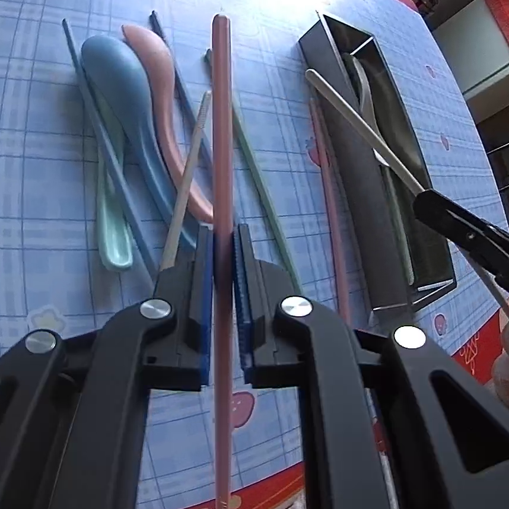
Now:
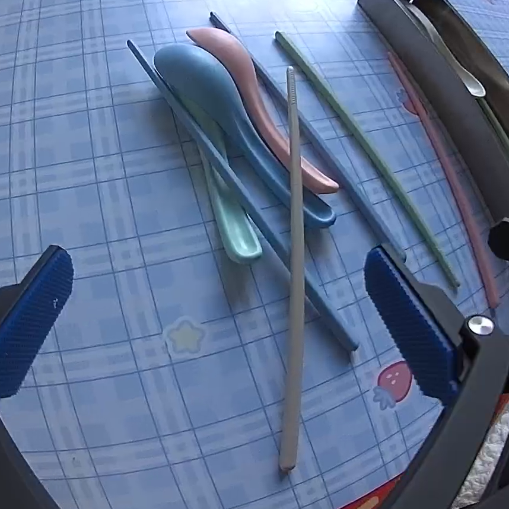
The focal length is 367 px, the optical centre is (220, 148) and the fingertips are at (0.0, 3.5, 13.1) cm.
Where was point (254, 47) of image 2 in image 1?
[182, 58]
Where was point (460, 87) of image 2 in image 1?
[368, 150]
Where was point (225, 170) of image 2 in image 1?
[116, 174]
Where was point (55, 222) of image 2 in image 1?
out of view
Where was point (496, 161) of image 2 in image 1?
[382, 229]
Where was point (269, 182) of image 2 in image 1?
[155, 196]
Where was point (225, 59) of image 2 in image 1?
[149, 64]
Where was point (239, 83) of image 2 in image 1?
[155, 92]
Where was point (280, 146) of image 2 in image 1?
[176, 164]
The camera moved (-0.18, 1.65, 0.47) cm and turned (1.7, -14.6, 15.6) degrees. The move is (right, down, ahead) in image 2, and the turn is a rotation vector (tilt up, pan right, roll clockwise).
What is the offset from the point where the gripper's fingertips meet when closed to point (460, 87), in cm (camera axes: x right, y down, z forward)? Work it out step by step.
In image 1: (368, 150)
Lens distortion: too large to triangulate
Depth by eye ≈ 23.4 cm
Right of the camera ≈ 18.3 cm
Down from the camera ≈ -4.7 cm
From the fingertips = (right, down, depth) - fingertips = (18.3, -4.7, 23.4) - (0.0, 3.5, 13.1) = (18.3, -8.2, 10.3) cm
Between the fingers? no
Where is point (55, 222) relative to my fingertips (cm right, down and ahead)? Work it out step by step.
In image 1: out of view, so can't triangulate
Depth by eye ≈ 17.5 cm
Right of the camera ≈ -8.6 cm
Down from the camera ≈ 3.8 cm
From the fingertips = (right, down, depth) - fingertips = (-8.6, 3.8, 17.5) - (0.0, 3.5, 13.1) = (-8.6, 0.3, 4.4) cm
Between the fingers? no
